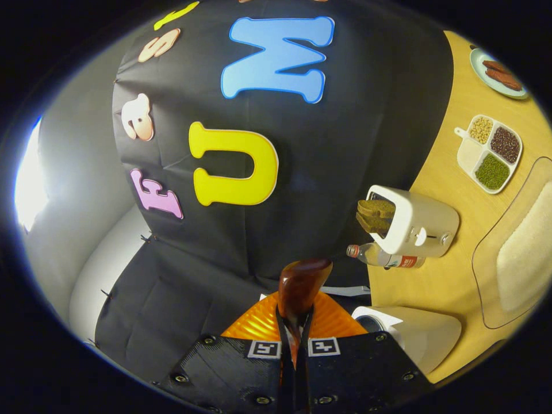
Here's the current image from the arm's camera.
**Camera distance of pixel [162, 187]?**
Approximately 73.6 centimetres.

**What's the straight distance from pixel [301, 94] over to pixel [162, 187]?**
Approximately 72.1 centimetres.

**How far from the camera would you say pixel [208, 157] is?**
The depth is 59.9 centimetres.

